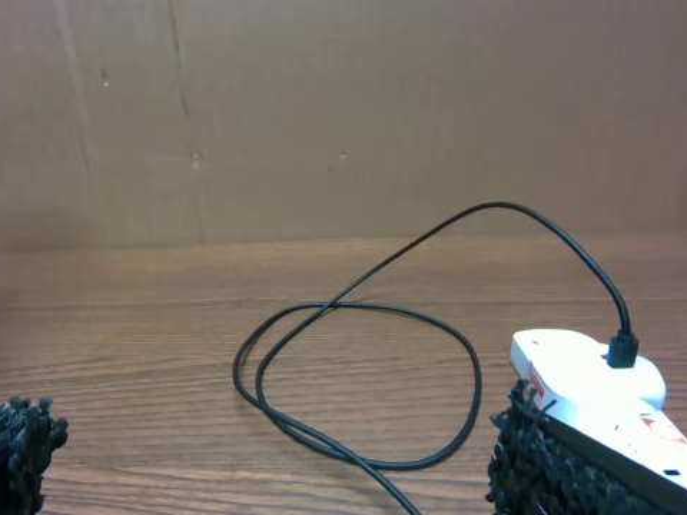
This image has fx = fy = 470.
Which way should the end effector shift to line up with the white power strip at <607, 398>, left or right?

right

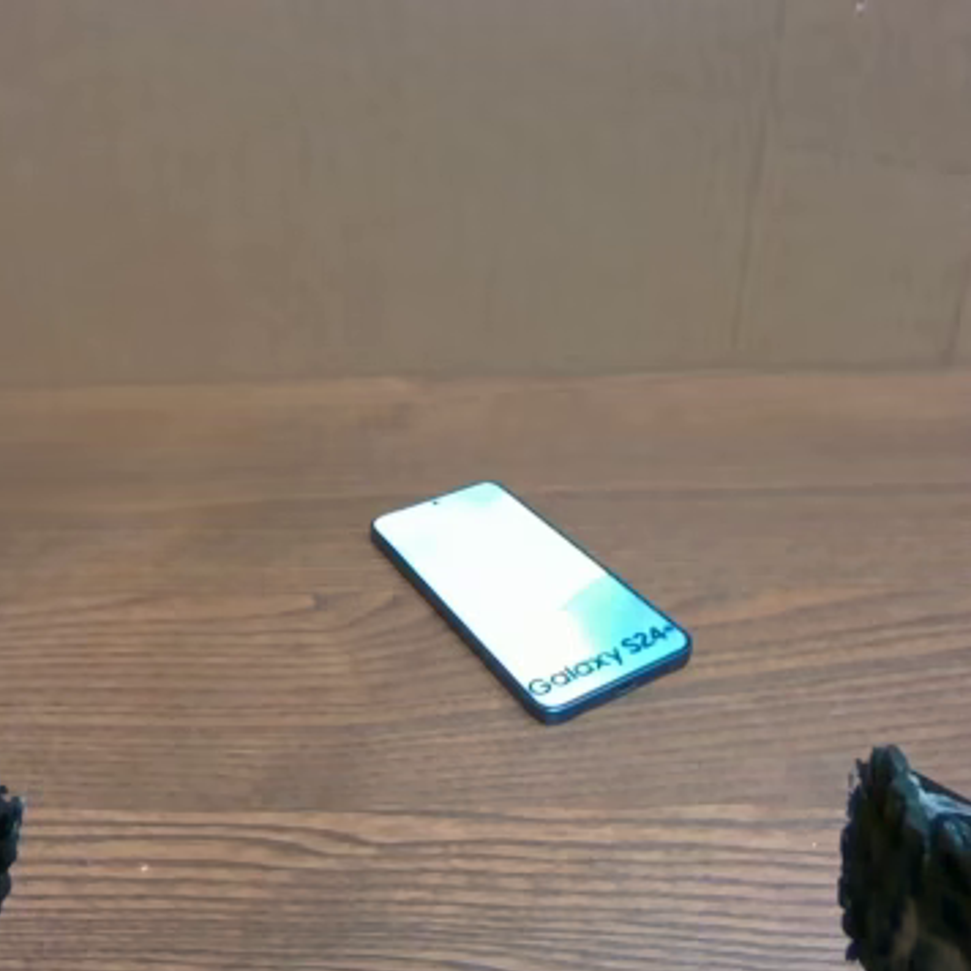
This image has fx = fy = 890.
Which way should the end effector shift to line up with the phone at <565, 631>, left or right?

right

